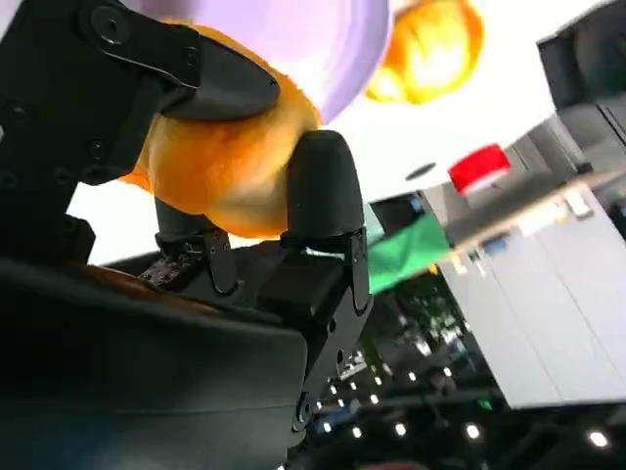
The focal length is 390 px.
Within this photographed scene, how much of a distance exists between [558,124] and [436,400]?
3.020 metres

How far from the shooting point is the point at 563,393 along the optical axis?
2.265 m

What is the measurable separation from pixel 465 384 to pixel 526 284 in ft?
6.439

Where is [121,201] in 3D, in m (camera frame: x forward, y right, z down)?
(0.302, -0.151, -0.030)

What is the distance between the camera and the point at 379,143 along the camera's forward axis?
0.430 m

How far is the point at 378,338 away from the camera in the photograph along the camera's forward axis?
2.486 m

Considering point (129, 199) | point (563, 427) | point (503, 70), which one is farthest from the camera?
point (563, 427)

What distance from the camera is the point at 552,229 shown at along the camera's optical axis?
75.67 inches

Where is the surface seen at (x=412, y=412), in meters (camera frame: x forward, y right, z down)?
(3.789, 0.984, 1.731)

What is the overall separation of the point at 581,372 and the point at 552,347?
184 millimetres

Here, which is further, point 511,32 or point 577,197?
point 577,197

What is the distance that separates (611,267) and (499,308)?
757mm

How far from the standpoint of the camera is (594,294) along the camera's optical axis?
1884mm

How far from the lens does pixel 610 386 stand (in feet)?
6.590

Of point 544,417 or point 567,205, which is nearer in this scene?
point 567,205

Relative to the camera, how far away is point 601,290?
1851 mm

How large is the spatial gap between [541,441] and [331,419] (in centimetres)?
196.1

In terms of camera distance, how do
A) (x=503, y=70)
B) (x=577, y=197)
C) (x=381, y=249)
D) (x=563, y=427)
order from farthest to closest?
1. (x=563, y=427)
2. (x=577, y=197)
3. (x=381, y=249)
4. (x=503, y=70)

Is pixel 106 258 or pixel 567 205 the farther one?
pixel 567 205

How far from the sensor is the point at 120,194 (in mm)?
292

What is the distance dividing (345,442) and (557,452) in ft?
6.291

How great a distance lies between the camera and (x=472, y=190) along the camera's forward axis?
669mm

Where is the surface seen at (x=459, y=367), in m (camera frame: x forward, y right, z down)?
(3.770, 1.442, 1.275)
